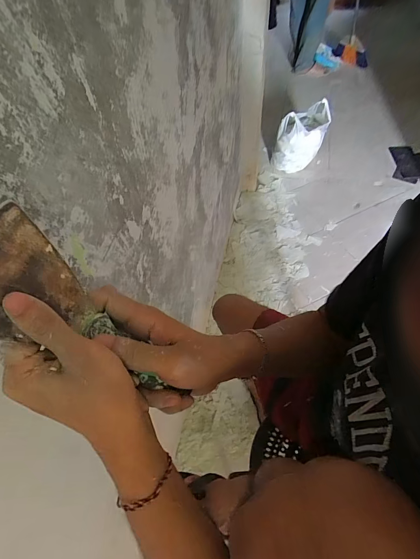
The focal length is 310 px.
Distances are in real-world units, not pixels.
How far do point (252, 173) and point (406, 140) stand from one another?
2.956ft

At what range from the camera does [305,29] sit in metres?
1.92

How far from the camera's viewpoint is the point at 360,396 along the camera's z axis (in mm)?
314

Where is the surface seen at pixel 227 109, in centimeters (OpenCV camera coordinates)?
(5.7, -54.9, 99.5)

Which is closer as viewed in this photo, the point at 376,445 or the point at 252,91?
the point at 376,445

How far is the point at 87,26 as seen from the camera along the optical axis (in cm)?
29.0

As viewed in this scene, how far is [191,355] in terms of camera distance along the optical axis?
0.794ft

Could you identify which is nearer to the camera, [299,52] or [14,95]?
[14,95]

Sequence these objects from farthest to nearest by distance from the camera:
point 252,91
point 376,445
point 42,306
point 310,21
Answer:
point 310,21 > point 252,91 > point 376,445 > point 42,306

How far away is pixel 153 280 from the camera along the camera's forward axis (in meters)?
0.57

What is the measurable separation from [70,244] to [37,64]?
0.499ft

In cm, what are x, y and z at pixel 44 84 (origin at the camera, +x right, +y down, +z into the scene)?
(-13.5, -15.9, 25.3)

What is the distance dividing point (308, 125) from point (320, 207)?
407mm

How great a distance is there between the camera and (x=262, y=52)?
1.15 meters

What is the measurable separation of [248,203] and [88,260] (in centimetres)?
127.7

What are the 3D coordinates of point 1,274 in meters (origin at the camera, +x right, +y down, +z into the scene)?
(-0.140, -0.003, 0.207)

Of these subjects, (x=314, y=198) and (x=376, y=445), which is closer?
(x=376, y=445)

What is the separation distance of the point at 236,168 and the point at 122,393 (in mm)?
1275

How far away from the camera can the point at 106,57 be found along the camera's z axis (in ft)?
1.07

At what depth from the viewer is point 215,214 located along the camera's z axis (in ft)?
3.43

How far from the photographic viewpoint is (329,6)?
1.93 metres

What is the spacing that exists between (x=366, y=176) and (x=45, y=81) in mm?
1681

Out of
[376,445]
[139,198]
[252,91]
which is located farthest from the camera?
[252,91]
